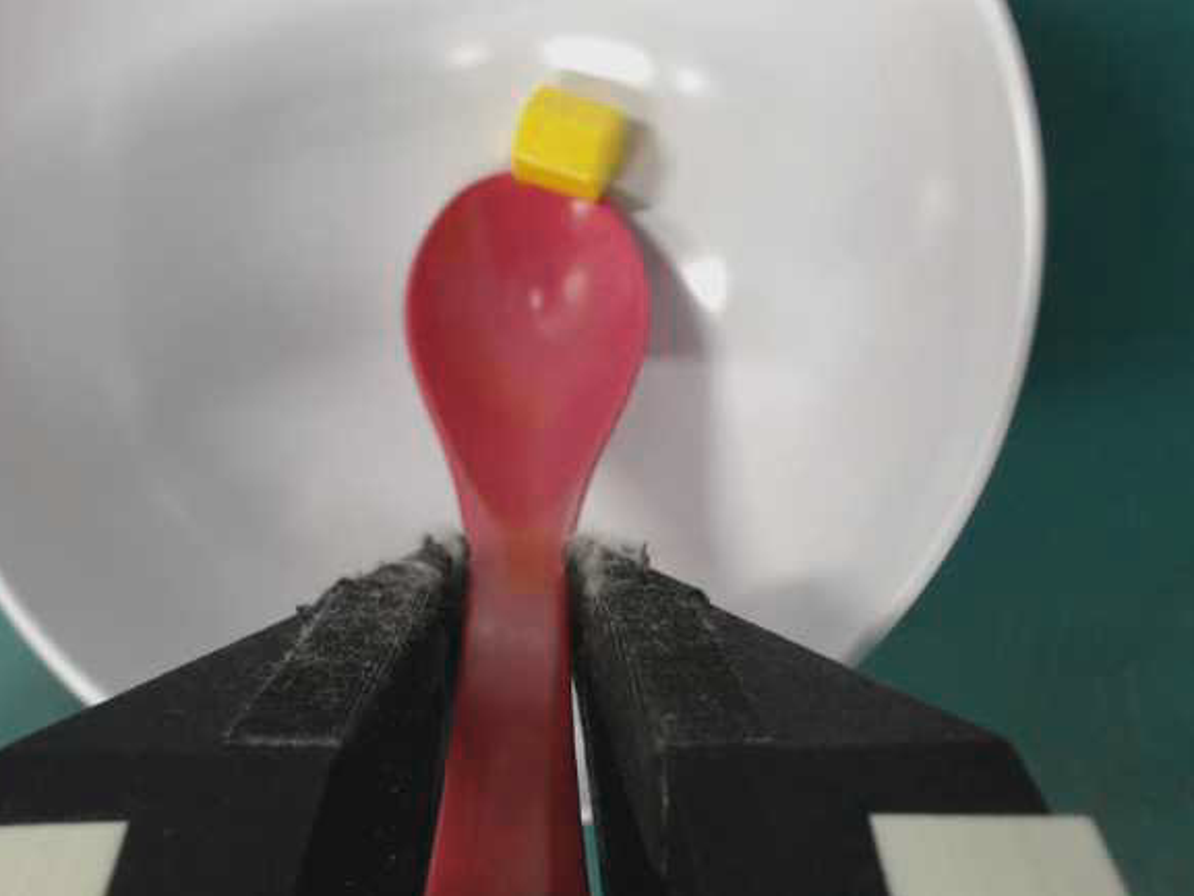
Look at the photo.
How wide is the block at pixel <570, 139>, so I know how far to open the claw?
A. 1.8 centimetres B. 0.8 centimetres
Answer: A
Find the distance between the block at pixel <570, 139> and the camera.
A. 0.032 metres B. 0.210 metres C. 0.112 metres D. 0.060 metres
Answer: B
